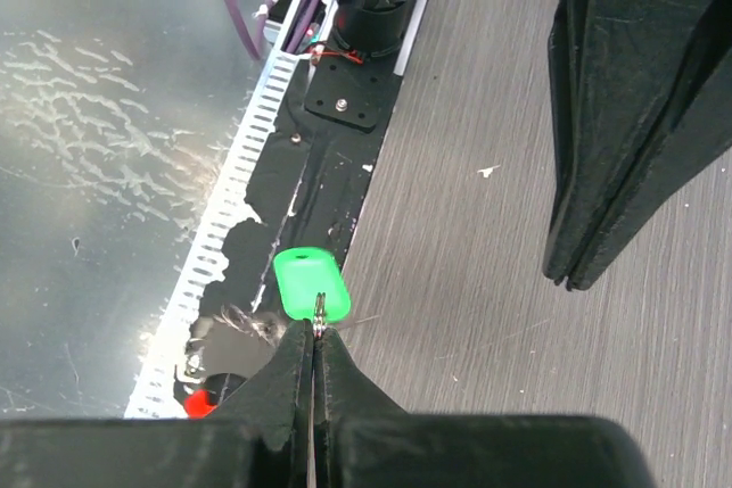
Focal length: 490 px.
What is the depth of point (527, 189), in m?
0.449
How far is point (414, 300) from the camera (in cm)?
42.0
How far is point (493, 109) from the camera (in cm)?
46.7
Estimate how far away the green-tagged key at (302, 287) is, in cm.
16.3
